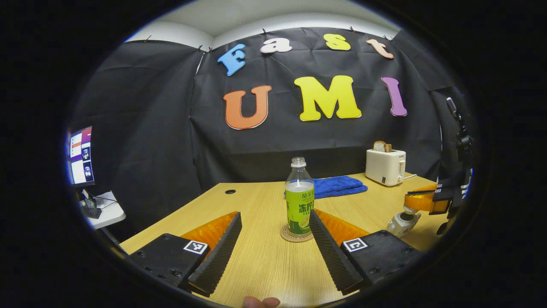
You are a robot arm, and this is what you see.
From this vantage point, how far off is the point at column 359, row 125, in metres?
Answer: The depth is 0.582 metres.
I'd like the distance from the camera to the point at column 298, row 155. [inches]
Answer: Somewhere near 25.7 inches.
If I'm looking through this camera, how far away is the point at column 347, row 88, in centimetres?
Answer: The camera is 57.1 centimetres from the point at column 347, row 88.
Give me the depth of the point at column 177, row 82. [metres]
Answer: It's 0.620 metres away.
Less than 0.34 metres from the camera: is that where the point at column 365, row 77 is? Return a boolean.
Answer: false
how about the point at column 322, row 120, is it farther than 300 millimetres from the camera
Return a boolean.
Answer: true
